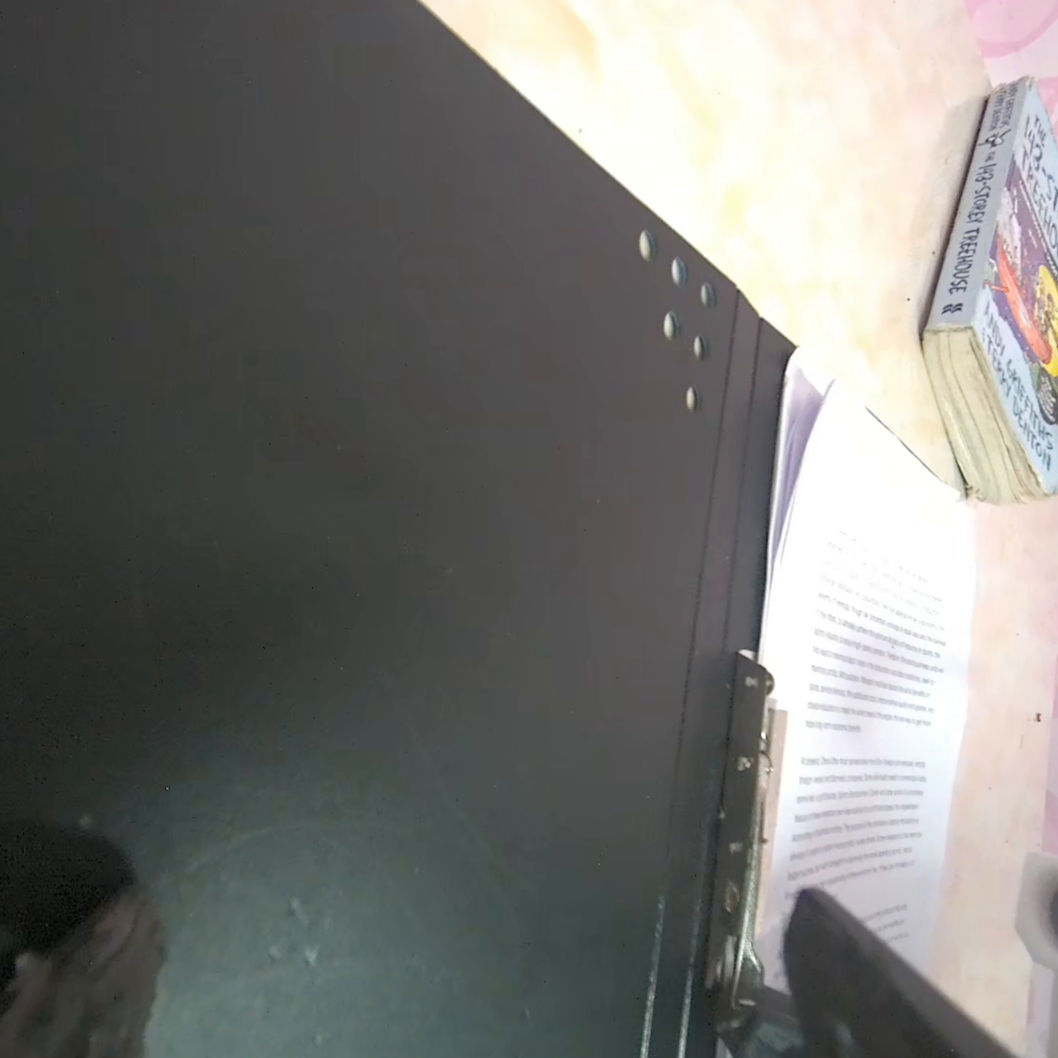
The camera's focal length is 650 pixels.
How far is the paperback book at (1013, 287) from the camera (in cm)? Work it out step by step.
Actual size ≈ 23.0 cm
Opposite edges: (976, 497), (1046, 108)
Size in the image = √((1046 − 976)² + (497 − 108)²) = 395 px
Depth = focal length × actual size / size in the image = 650 × 23.0 / 395 = 37.8 cm
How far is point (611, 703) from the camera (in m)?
0.167
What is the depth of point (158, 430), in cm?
9.6
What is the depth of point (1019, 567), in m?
0.475
